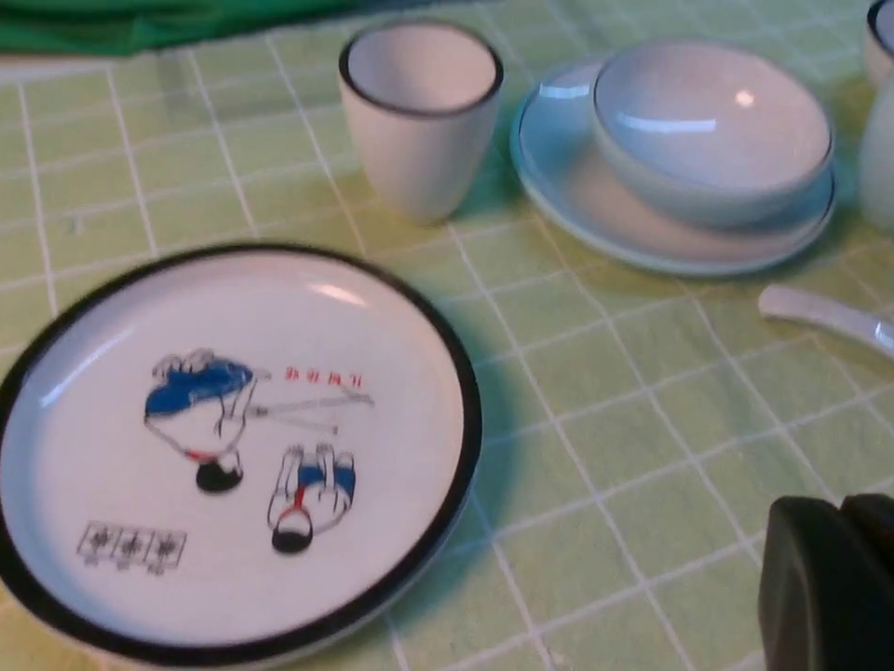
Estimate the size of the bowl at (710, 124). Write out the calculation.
Actual size ~ 13.0 cm
Edge pixels: (593, 133), (832, 133)
Apparent size = 832 - 593 = 239 px
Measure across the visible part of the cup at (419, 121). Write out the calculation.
Actual size ~ 6.9 cm
Edge pixels: (346, 121), (495, 121)
Apparent size = 495 - 346 = 149 px
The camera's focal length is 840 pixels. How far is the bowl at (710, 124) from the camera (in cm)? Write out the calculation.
Depth = focal length * actual size / apparent size = 840 * 13.0 / 239 = 45.7 cm
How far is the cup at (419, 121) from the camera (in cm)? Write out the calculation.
Depth = focal length * actual size / apparent size = 840 * 6.9 / 149 = 38.9 cm
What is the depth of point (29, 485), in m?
0.316
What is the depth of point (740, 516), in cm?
35.0
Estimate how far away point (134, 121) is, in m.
0.470
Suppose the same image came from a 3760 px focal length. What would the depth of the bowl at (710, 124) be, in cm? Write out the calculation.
Depth = focal length * actual size / apparent size = 3760 * 13.0 / 239 = 204.5 cm
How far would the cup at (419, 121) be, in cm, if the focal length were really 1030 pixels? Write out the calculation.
Depth = focal length * actual size / apparent size = 1030 * 6.9 / 149 = 47.7 cm
